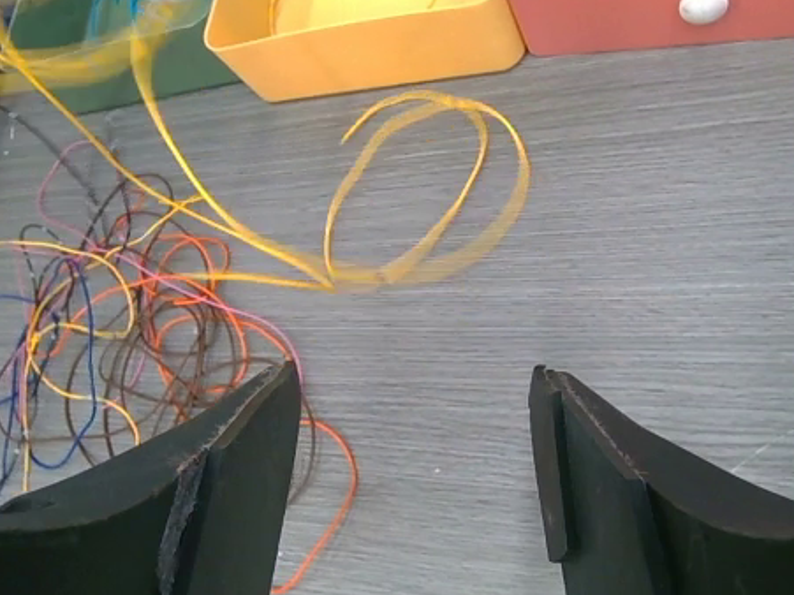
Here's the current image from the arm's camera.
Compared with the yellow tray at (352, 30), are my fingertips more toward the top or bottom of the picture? bottom
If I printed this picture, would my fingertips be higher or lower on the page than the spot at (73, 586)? higher
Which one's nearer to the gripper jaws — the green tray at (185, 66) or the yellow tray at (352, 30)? the yellow tray
